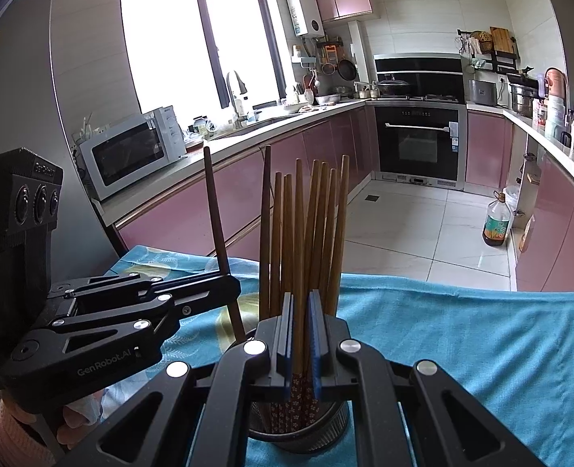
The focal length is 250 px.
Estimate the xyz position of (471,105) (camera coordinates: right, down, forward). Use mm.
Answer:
(1436, -1028, 1363)

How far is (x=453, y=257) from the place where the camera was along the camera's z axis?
1242mm

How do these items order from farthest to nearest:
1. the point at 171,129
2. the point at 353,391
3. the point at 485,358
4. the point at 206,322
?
the point at 171,129
the point at 206,322
the point at 485,358
the point at 353,391

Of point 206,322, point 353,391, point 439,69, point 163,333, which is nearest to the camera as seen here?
point 353,391

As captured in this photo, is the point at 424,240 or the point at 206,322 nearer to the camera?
the point at 206,322

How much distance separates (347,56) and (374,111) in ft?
3.01

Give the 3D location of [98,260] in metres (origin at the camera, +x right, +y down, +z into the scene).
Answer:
(-0.543, 0.073, 0.560)

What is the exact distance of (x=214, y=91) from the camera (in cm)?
157.4

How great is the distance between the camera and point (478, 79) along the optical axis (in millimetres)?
1476

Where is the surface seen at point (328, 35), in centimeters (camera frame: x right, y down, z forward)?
(42.8, -224.4, 211.2)

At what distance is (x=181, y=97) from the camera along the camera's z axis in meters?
1.38

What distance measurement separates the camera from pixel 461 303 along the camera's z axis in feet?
0.78

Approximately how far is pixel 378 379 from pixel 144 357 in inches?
3.59

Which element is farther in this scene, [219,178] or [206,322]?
[219,178]

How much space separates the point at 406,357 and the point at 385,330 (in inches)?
1.60

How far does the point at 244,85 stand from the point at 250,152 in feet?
1.89

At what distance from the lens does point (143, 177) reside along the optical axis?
904 mm

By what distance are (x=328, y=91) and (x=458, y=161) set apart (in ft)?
4.90

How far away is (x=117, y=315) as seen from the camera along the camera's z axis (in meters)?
0.09

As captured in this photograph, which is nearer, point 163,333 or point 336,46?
point 163,333

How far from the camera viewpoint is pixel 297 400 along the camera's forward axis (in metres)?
0.15

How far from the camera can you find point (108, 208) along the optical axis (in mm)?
687

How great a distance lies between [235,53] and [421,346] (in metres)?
2.23
